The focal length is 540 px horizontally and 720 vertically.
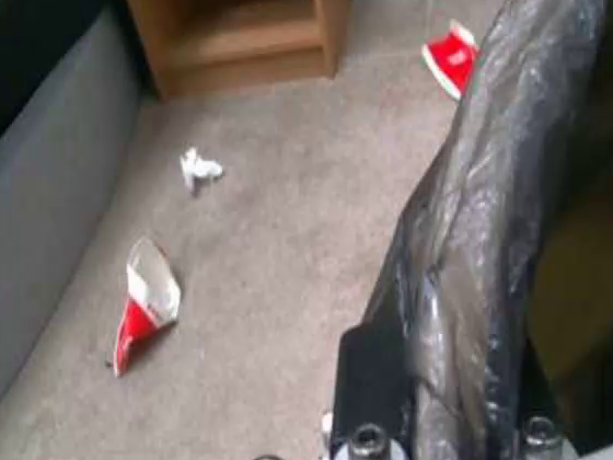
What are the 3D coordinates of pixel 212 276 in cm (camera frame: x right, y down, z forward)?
(-14.6, 5.8, 89.0)

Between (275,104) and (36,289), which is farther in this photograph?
(275,104)

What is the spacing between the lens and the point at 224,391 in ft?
2.435

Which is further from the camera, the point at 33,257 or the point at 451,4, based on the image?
the point at 451,4

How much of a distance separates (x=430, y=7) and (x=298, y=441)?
3.060 feet

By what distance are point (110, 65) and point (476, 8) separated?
802mm

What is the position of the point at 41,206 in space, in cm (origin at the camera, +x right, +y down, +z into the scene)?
(-42.2, -2.5, 93.6)

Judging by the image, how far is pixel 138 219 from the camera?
1045mm

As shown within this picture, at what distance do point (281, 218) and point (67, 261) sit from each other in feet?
1.216

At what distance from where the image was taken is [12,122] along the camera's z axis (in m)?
0.923

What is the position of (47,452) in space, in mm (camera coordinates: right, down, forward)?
(-344, 226, 754)

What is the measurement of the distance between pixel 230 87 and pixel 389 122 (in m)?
0.414

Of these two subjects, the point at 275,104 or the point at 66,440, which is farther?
the point at 275,104

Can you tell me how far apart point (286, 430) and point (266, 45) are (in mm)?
740

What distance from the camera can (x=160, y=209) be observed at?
1049 millimetres

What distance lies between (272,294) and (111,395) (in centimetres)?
24.8

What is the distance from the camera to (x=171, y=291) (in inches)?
32.95

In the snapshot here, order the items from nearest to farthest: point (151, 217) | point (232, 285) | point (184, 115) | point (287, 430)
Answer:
point (287, 430) < point (232, 285) < point (151, 217) < point (184, 115)

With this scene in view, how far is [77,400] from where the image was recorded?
0.797 m

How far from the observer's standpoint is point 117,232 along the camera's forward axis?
1.033m

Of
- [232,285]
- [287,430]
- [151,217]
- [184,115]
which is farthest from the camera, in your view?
[184,115]

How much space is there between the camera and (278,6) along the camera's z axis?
134.6 cm

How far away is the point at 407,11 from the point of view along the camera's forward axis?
1.324 meters
